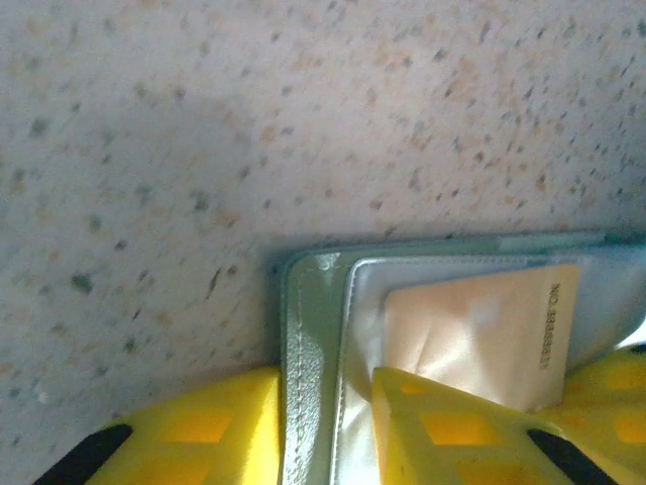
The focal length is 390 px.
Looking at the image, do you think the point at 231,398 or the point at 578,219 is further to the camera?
the point at 578,219

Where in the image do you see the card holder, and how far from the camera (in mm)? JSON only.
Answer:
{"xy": [308, 323], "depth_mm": 88}

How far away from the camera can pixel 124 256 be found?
0.251ft

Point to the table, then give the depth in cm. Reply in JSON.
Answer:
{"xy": [303, 121], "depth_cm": 8.3}

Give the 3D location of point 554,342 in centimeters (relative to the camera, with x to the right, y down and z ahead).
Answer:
(6.6, 2.8, 11.0)

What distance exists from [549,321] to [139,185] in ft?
0.358

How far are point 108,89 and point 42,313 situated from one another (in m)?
0.044

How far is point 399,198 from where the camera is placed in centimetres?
9.4

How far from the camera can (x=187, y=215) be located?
7.9 cm

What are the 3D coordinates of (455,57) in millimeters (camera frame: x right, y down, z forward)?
(31, -43, 92)

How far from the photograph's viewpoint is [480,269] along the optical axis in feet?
0.327

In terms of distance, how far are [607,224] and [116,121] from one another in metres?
0.137

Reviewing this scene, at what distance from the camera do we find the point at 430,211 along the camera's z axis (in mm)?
98

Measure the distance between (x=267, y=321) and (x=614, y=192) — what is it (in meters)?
0.111

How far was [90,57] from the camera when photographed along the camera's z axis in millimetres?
68

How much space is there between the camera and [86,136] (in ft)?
0.230

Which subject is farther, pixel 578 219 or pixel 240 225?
pixel 578 219

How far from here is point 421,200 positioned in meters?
0.097

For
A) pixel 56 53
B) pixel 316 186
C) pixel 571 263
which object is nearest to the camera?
pixel 56 53
